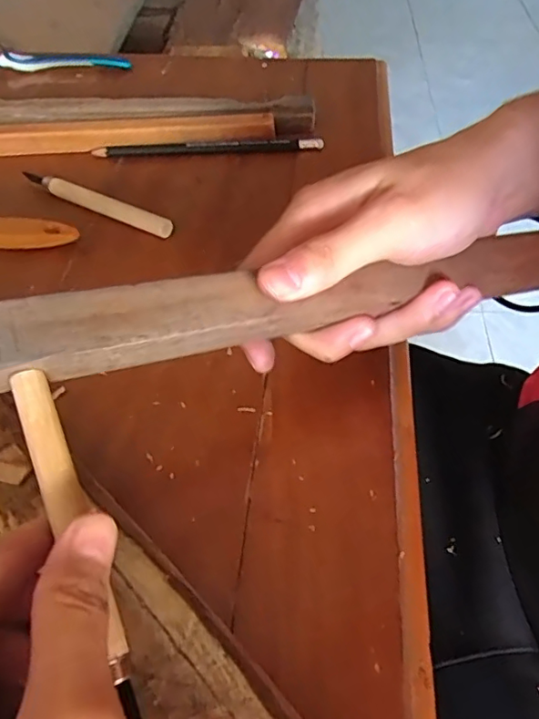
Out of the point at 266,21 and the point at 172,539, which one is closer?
the point at 172,539

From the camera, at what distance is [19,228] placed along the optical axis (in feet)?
1.169

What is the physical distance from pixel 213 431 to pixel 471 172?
16.7 cm

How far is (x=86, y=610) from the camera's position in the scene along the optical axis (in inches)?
5.72

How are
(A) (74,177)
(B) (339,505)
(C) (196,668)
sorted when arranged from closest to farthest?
(C) (196,668)
(B) (339,505)
(A) (74,177)

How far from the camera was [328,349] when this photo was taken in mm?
242

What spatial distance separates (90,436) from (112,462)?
0.77 inches

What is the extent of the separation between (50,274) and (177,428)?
0.494 feet

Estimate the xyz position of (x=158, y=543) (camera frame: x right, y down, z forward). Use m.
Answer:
(-0.047, 0.078, 0.236)

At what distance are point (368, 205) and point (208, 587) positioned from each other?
169 mm

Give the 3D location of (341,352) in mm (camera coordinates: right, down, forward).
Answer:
(33, -3, 244)

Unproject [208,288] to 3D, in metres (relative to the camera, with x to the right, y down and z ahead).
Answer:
(-0.024, -0.028, 0.219)

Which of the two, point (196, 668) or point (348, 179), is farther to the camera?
point (348, 179)

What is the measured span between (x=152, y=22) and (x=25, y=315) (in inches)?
50.86

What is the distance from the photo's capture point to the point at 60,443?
188mm

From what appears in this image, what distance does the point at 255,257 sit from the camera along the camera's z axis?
24.7cm

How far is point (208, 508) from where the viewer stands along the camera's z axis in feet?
0.808

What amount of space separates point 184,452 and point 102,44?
1609 mm

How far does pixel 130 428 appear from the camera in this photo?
27.4 centimetres

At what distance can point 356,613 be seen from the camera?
0.217 metres

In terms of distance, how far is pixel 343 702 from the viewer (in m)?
0.198

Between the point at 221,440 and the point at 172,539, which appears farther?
the point at 221,440

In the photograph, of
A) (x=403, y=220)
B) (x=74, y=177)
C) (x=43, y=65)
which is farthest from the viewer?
(x=43, y=65)
